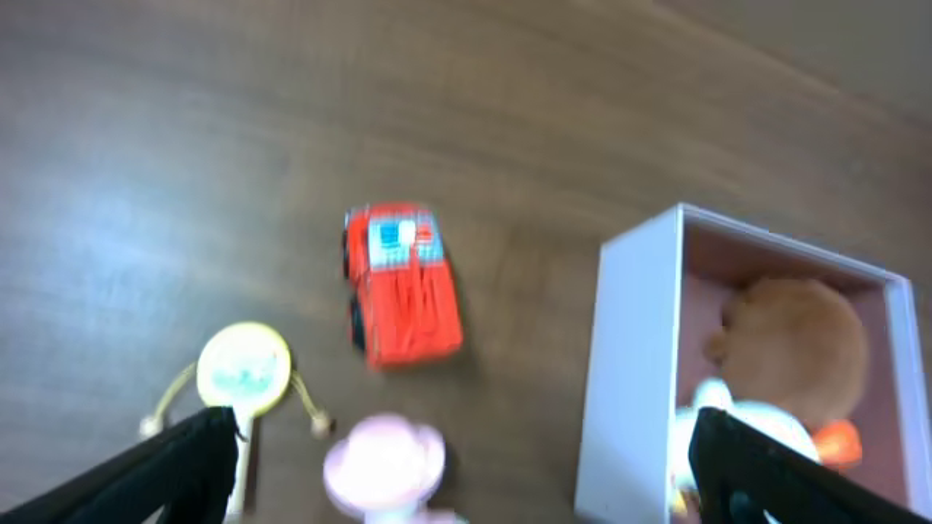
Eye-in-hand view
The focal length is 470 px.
Q1. Would a coin placed midway between the red toy at (x=396, y=267) and the brown plush at (x=788, y=350) be on the left of the brown plush at (x=788, y=350) in the photo?
A1. yes

Q2. Suppose a gust pushed the red toy at (x=396, y=267) leftward in the camera's view. Would that bring it nearer to the brown plush at (x=788, y=350) side to side?
A2. no

